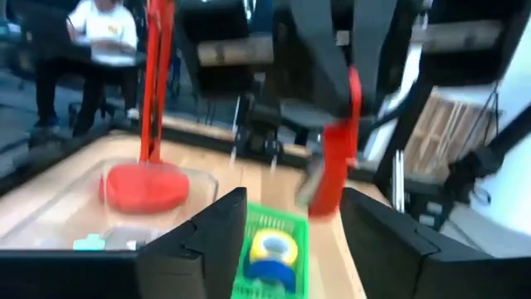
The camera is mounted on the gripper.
Find the offset of the red stapler at 335,162 from the fingertip point, expressed in the gripper frame. Use millimetres.
right 18 mm; up 13 mm; forward 8 mm

